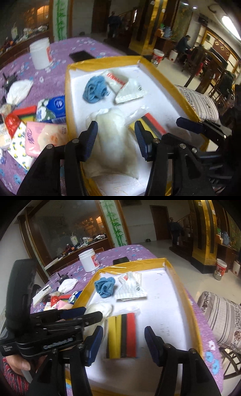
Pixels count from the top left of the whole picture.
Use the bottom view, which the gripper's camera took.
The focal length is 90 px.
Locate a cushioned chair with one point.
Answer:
[223,314]

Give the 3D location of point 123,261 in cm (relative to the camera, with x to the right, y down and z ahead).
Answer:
(0.1, -20.4, 41.2)

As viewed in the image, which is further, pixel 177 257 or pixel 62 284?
pixel 177 257

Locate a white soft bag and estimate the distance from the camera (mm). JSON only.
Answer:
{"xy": [102, 309], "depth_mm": 187}

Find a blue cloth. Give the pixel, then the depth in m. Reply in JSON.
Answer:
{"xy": [105, 286], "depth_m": 0.220}

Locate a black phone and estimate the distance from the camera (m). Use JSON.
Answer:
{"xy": [121, 260], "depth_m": 0.425}

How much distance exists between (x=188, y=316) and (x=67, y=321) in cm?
17.2

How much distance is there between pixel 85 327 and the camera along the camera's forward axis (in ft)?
0.53

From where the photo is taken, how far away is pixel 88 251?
37.9 centimetres

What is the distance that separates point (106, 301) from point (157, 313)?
0.13 metres

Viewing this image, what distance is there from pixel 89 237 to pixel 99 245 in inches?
10.54

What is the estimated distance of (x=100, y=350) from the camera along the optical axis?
14.9 cm

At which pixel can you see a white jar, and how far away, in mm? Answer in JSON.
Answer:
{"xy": [89, 260], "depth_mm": 404}

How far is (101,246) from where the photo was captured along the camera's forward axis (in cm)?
110.6

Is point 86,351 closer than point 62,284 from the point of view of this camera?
Yes

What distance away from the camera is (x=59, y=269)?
48.54 inches

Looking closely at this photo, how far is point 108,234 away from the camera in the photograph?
1.01 m

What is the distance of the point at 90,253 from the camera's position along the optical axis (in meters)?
0.39

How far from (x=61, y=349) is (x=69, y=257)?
58.77 inches

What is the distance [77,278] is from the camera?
0.44 m

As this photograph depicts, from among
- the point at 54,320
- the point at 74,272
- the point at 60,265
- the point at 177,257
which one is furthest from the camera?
the point at 177,257

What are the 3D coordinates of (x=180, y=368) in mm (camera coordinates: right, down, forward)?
(84, 94, 90)
